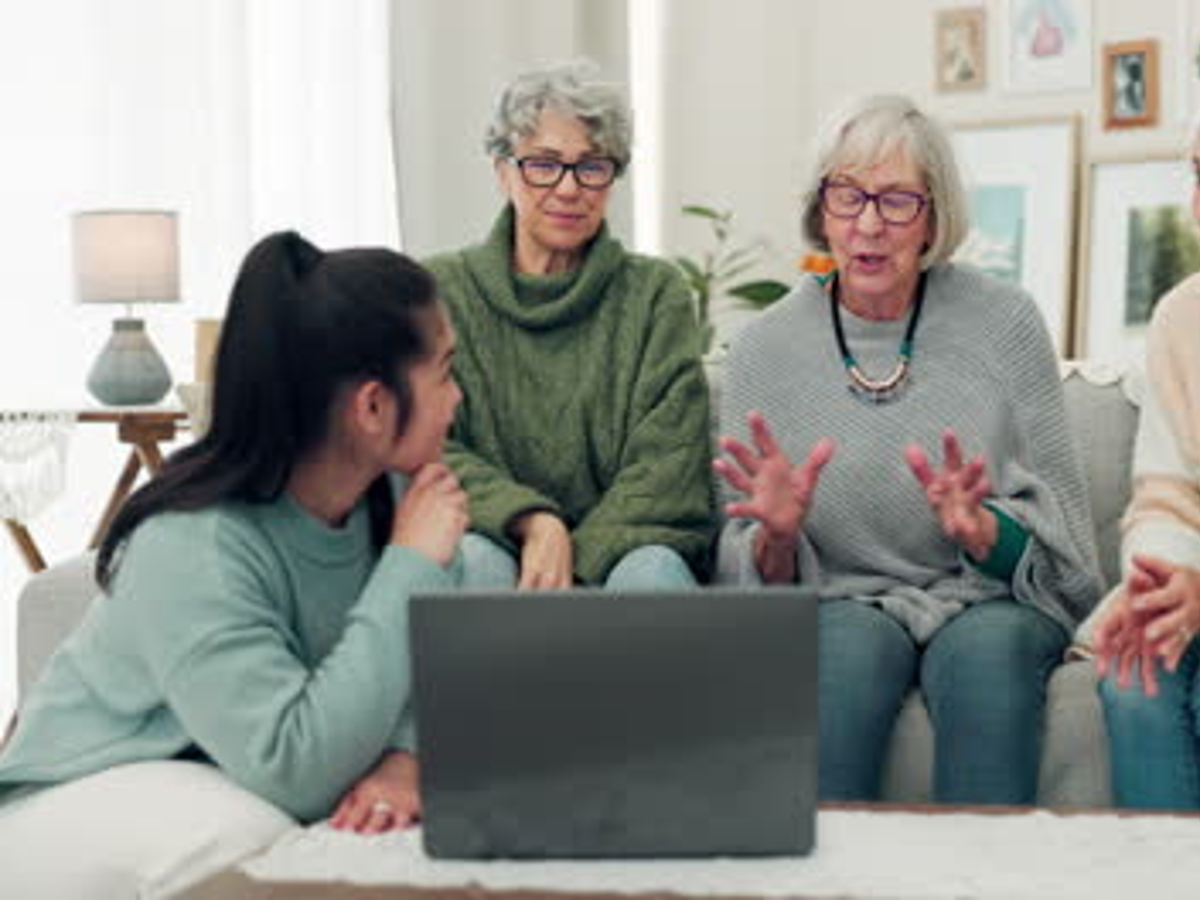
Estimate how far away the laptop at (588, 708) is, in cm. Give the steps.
Opposite edges: (416, 728), (817, 723)
Actual size: about 28.5 cm
Size in pixels = sqrt((817 - 416)^2 + (728 - 723)^2) = 401 px
Focal length: about 1740 px
Distance = focal length * actual size / size in pixels = 1740 * 28.5 / 401 = 123.7 cm
